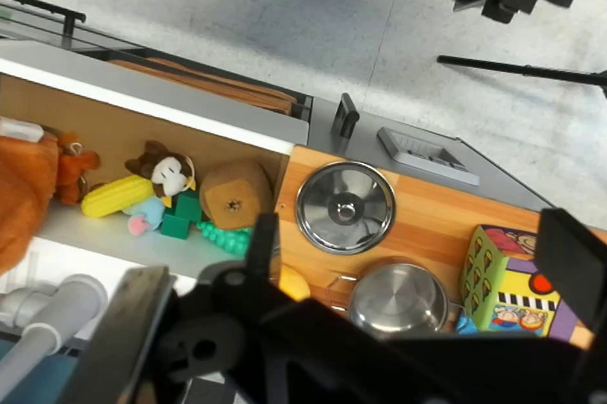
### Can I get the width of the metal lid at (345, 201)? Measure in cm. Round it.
Best guess: 10cm.

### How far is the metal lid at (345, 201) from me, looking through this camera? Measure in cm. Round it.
It's roughly 46cm from the lens.

